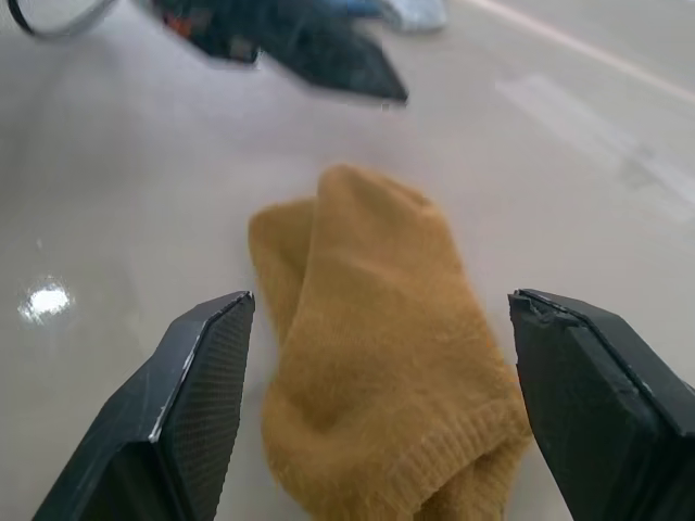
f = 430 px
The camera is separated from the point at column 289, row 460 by 112 millimetres.
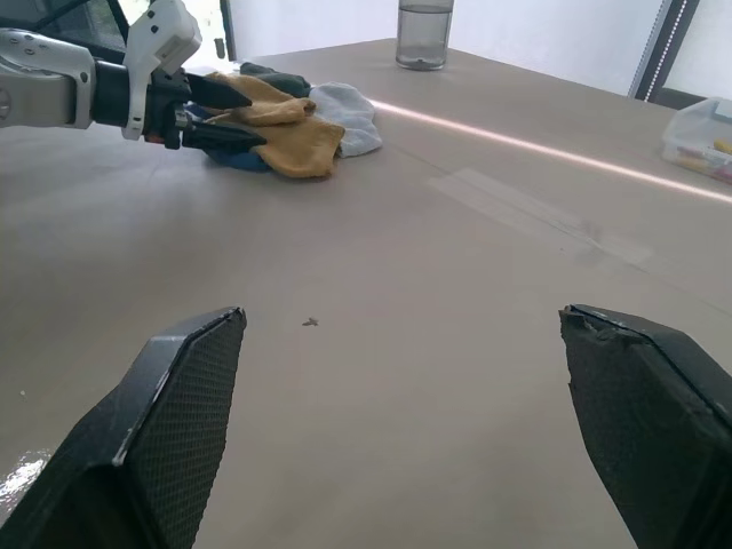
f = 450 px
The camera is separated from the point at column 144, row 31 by 342 millimetres.
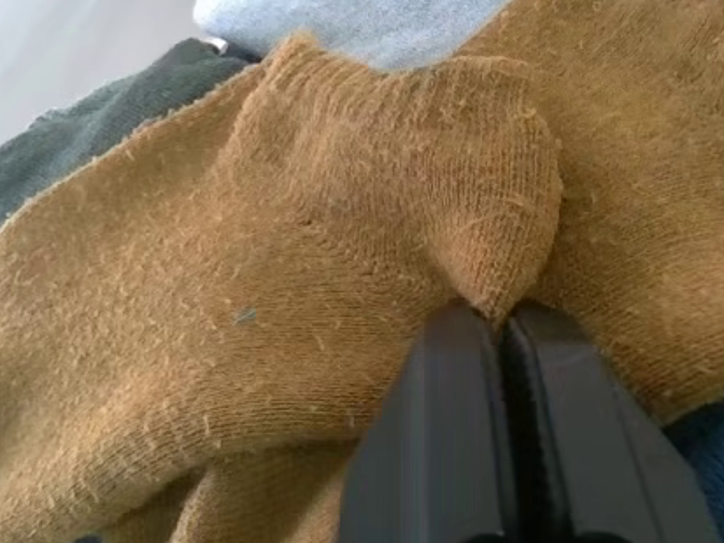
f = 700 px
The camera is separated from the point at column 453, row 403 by 69 millimetres.
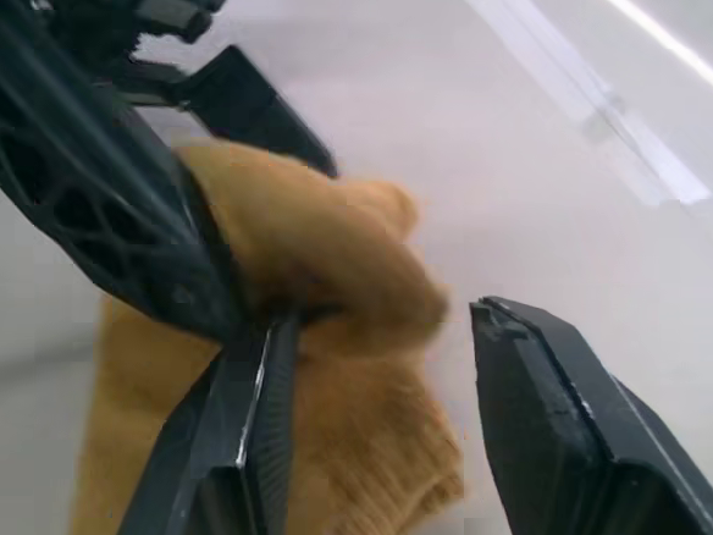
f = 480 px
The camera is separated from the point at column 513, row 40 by 286 millimetres.
